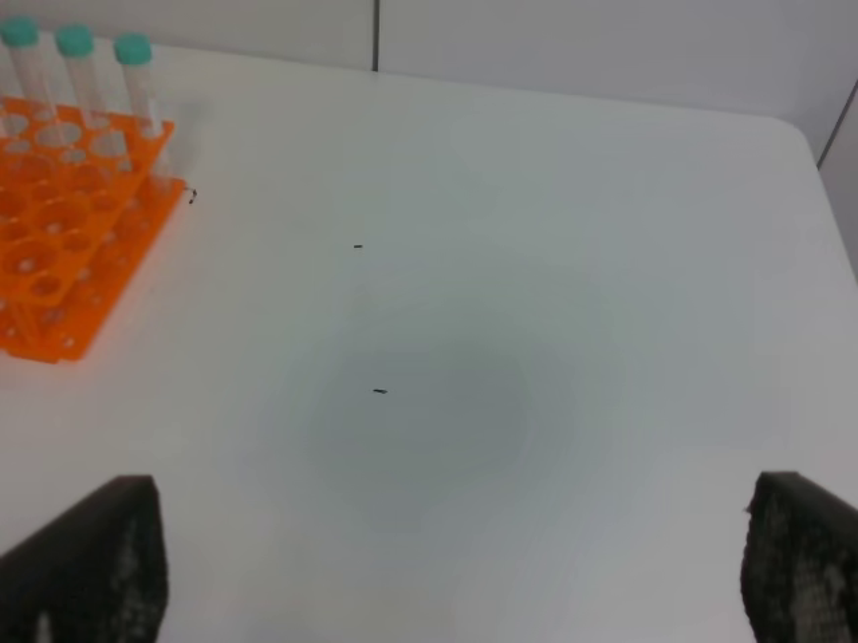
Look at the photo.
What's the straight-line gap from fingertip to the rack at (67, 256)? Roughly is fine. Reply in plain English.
From the end effector fingertips to the rack at (67, 256) it is 39 centimetres.

